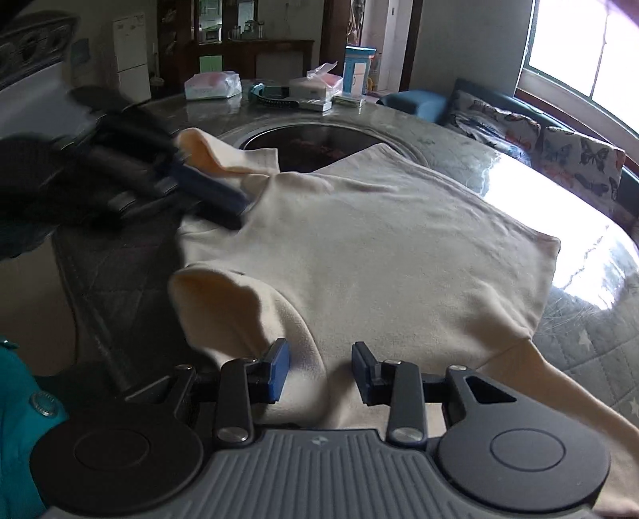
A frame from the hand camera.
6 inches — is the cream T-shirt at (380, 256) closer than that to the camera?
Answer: No
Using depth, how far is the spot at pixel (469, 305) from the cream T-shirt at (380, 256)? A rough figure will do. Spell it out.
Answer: Three inches
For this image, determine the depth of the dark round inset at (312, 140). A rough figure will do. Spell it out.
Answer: Sixteen inches
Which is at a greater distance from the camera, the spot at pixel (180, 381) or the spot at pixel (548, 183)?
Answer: The spot at pixel (548, 183)
